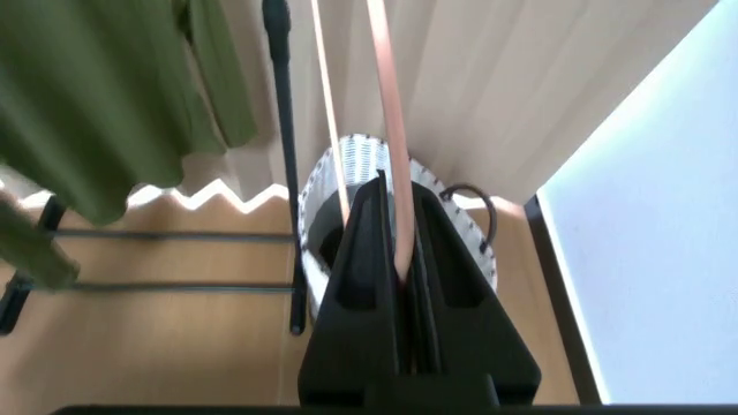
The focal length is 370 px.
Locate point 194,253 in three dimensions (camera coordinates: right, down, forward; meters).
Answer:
(-0.483, 0.127, 1.045)

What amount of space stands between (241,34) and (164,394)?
83.4 centimetres

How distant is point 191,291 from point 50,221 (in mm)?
446

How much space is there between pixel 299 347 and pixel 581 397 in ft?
2.555

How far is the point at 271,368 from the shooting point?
0.949 m

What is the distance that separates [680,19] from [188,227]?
123.2 cm

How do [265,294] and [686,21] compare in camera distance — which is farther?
[265,294]

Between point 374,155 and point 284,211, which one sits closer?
point 374,155

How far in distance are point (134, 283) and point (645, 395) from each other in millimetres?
1298

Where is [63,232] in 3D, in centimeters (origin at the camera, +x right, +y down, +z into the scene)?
(-83.2, 6.8, 101.6)

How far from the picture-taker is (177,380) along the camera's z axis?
35.47 inches

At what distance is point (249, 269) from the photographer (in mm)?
1051

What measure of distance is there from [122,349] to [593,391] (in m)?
1.216

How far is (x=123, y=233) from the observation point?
1.033 meters

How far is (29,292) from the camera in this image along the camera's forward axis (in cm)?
93.9

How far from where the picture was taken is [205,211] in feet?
3.609

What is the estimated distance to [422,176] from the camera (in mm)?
778

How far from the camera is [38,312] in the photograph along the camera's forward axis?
3.026 ft

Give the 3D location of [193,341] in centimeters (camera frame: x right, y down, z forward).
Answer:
(-44.2, 34.2, 94.7)

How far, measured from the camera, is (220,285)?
3.326 feet

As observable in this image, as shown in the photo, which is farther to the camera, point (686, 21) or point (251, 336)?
point (251, 336)
